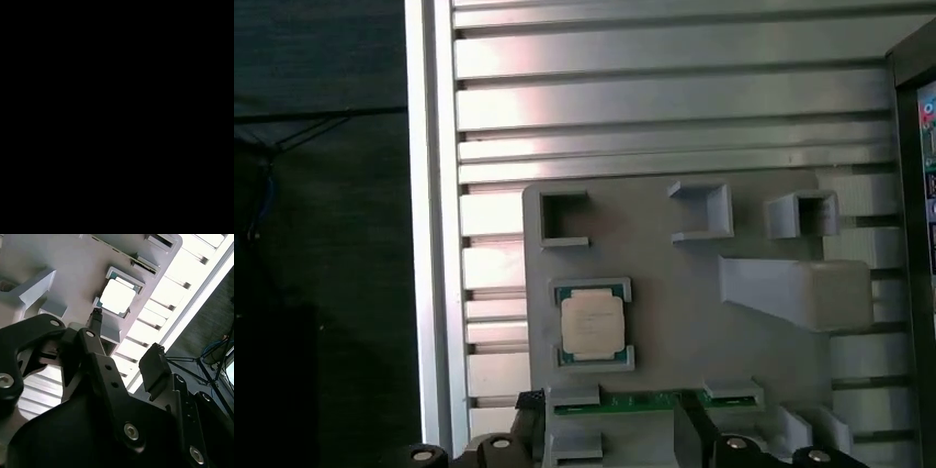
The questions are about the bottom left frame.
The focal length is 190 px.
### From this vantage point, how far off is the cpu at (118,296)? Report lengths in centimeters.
28.1

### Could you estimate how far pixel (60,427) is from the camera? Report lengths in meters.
0.060

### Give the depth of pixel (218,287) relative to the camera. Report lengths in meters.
1.138

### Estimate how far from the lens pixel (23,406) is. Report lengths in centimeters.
43.6

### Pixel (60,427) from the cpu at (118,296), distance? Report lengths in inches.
9.6

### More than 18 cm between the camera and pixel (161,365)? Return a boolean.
False

